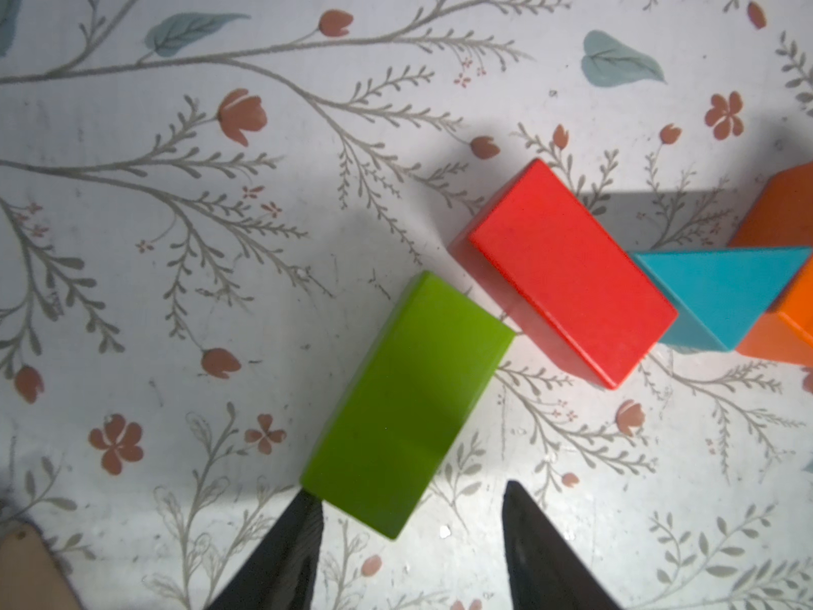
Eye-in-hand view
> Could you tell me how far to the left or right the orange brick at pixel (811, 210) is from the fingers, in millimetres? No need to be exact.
Right 126 mm
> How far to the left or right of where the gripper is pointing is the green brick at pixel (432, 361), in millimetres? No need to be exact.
Right 6 mm
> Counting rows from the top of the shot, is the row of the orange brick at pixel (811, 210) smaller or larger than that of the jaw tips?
Smaller
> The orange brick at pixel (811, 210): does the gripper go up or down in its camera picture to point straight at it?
Up
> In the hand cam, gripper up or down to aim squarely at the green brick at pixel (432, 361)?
Up
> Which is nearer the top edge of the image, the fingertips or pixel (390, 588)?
The fingertips
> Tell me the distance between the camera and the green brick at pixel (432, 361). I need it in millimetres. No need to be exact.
About 88 mm
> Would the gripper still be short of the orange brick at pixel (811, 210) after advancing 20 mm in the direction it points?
Yep
